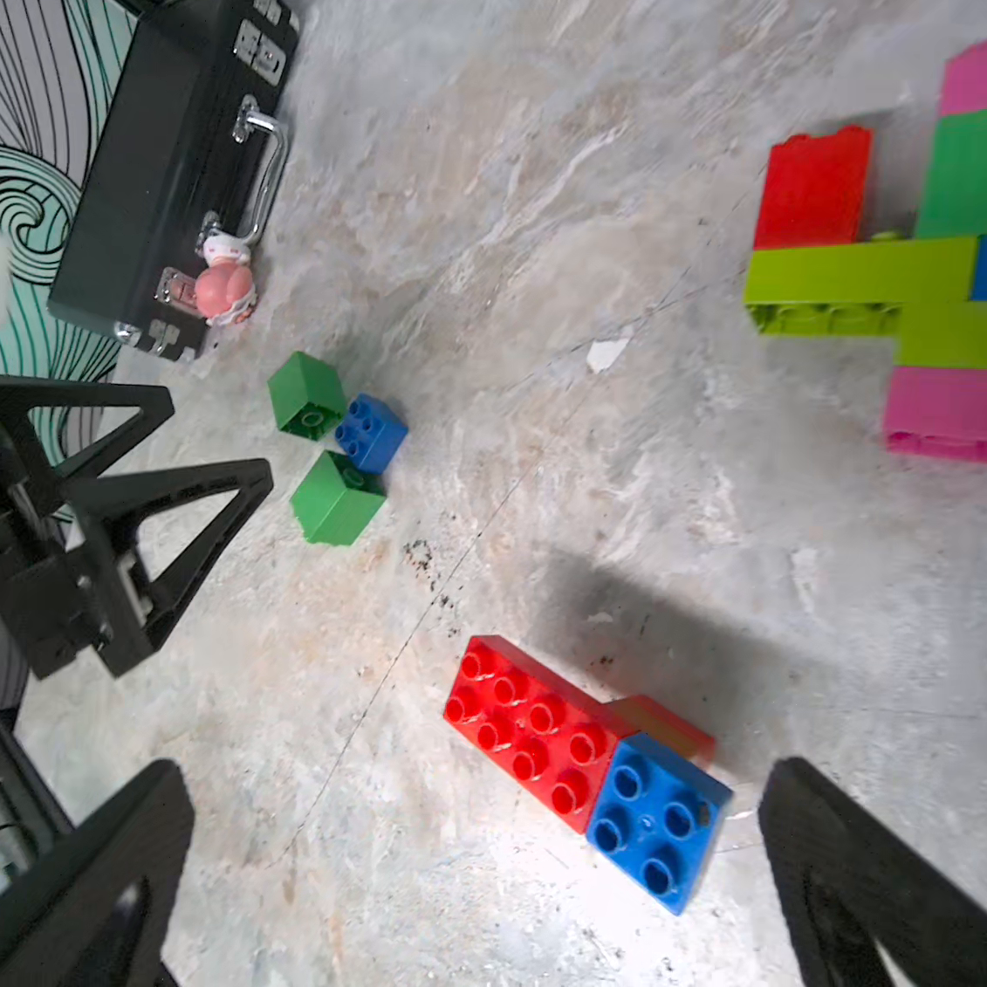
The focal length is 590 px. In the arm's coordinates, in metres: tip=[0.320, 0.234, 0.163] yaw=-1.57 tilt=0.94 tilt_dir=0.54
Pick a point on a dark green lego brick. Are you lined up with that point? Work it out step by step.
Dark green lego brick: at (338, 497)
Spot straight below the gripper: (715, 718)
Error right in the picture ≈ -0.177 m
Error up in the picture ≈ 0.097 m
Picture right, in the arm's axes = (cos(yaw), sin(yaw)) = (cos(-1.57), sin(-1.57)) = (0.001, -1.000)
Picture up, in the arm's axes = (-sin(yaw), cos(yaw)) = (1.000, 0.001)
Move = error right · picture right + error up · picture up = -0.177 · (0.001, -1.000) + 0.097 · (1.000, 0.001) = (0.097, 0.177) m
New position = tip + move = (0.320, 0.234) + (0.097, 0.177) = (0.417, 0.411) m
Distance to move = √(0.097² + 0.177²) = 0.202 m
Lined up (within 0.02 m)? 0.202 ≥ 0.02, so no
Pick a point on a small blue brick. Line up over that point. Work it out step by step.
Small blue brick: at (373, 432)
Spot straight below the gripper: (715, 718)
Error right in the picture ≈ -0.164 m
Error up in the picture ≈ 0.133 m
Picture right, in the arm's axes = (cos(yaw), sin(yaw)) = (cos(-1.57), sin(-1.57)) = (0.001, -1.000)
Picture up, in the arm's axes = (-sin(yaw), cos(yaw)) = (1.000, 0.001)
Move = error right · picture right + error up · picture up = -0.164 · (0.001, -1.000) + 0.133 · (1.000, 0.001) = (0.133, 0.164) m
New position = tip + move = (0.320, 0.234) + (0.133, 0.164) = (0.453, 0.398) m
Distance to move = √(0.133² + 0.164²) = 0.211 m
Lined up to begin with (within 0.02 m)? 0.211 ≥ 0.02, so no
